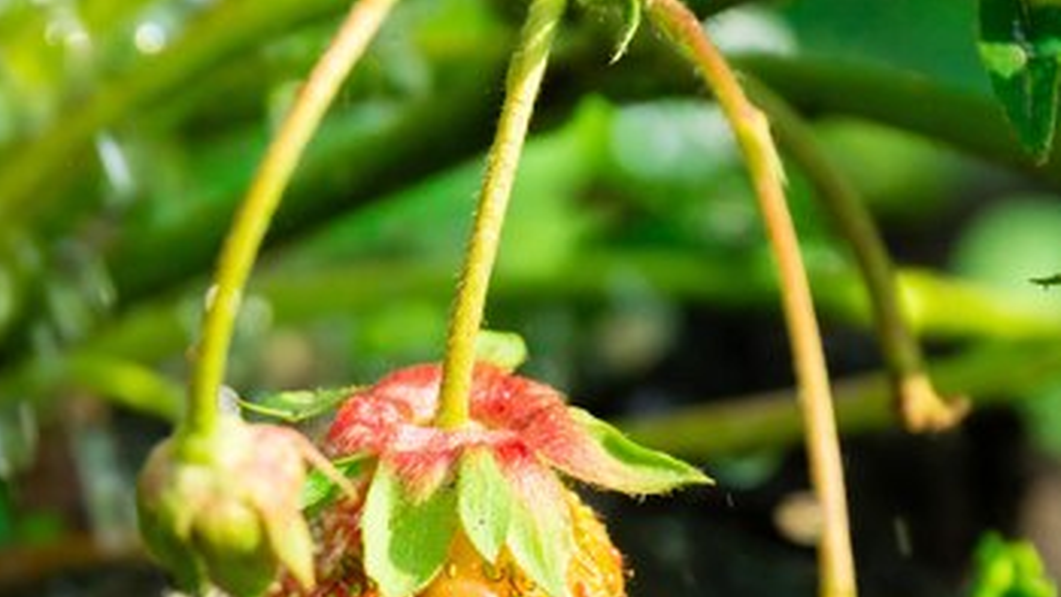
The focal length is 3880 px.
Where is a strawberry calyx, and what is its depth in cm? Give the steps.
Position in the image: (483, 474)
Edge pixels: (331, 456), (701, 474)
Apparent span = √((701 - 331)² + (474 - 456)²) = 370 px
True span ≈ 2.3 cm
Depth = focal length × true span / apparent span = 3880 × 2.3 / 370 = 24.1 cm
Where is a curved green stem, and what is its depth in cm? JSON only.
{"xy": [789, 271], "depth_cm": 23.5}
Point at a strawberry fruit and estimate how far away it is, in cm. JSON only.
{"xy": [456, 583], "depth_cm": 24.4}
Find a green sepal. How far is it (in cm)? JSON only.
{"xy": [407, 534], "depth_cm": 24.3}
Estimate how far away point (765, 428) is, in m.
0.342
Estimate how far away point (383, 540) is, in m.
0.242
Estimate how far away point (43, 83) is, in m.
0.340
